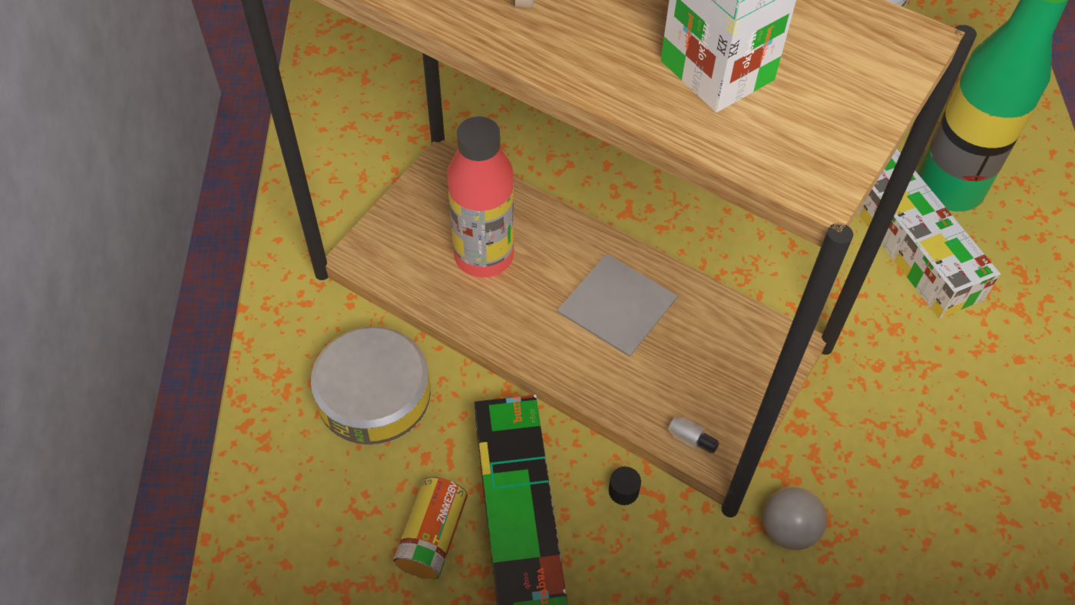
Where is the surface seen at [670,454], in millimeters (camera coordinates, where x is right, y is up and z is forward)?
(95, -108, 792)

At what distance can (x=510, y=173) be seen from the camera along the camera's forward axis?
2.622 feet

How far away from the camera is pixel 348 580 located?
29.67 inches

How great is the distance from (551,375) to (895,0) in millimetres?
393

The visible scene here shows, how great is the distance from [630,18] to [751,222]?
37.0 cm

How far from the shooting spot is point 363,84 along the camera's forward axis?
3.311 feet

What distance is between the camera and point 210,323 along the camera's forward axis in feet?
5.582

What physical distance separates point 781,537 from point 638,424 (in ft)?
0.423

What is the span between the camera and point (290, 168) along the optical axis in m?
0.775

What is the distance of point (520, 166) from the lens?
3.142ft

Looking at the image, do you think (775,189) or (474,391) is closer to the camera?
(775,189)

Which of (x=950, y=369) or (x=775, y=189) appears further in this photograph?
(x=950, y=369)

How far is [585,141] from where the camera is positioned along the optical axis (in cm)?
97.5

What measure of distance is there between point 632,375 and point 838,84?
0.320 m

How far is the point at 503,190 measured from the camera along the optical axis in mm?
796

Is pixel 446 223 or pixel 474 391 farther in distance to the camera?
pixel 446 223

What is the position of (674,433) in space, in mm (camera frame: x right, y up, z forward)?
(98, -93, 788)
